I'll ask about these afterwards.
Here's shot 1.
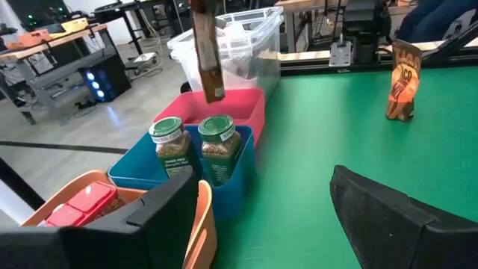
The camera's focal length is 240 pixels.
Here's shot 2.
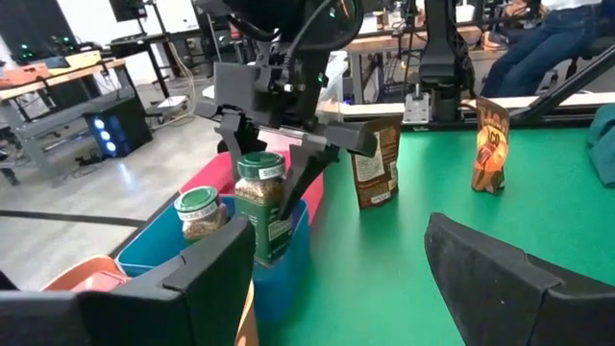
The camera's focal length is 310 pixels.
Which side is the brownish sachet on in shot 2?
right

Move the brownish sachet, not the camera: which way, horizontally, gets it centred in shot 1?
left

